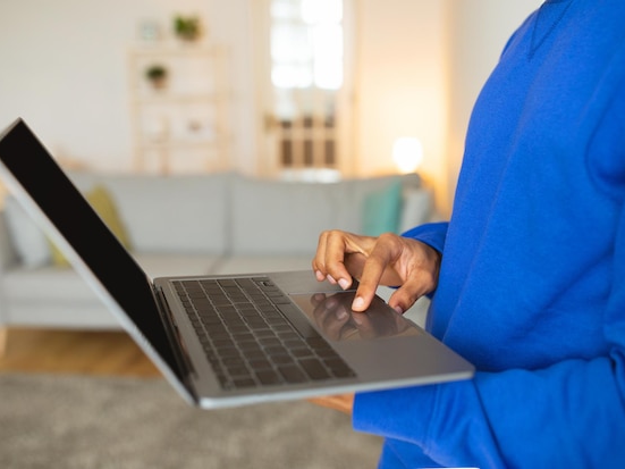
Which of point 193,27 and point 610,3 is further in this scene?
point 193,27

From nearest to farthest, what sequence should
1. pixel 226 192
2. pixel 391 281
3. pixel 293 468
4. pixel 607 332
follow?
pixel 607 332 < pixel 391 281 < pixel 293 468 < pixel 226 192

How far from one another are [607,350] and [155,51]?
18.4ft

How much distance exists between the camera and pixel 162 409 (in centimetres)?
270

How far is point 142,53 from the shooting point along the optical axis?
580 centimetres

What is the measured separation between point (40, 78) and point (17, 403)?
3.84 metres

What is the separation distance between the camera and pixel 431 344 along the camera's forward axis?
0.60 m

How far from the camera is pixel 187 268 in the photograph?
3.30m

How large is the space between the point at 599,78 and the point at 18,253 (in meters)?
3.42

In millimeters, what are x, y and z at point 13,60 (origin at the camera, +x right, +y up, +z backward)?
(-2517, 1459, -5796)

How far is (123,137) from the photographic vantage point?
5962 mm

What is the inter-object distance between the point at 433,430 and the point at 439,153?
17.7ft

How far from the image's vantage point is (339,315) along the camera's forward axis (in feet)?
2.37

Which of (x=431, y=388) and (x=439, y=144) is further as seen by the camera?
(x=439, y=144)

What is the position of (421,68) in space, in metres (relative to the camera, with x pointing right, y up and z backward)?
(0.91, 1.39, -5.75)

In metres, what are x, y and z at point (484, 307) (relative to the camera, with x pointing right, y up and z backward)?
(0.16, -0.07, -0.64)

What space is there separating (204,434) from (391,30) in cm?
419

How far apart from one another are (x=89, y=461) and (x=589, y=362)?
2.13 meters

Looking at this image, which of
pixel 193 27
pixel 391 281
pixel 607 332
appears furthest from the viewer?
pixel 193 27

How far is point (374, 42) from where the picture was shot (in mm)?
5770

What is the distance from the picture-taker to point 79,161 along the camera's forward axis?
5.93 metres

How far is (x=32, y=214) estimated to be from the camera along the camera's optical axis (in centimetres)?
54

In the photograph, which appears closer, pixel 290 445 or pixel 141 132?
pixel 290 445
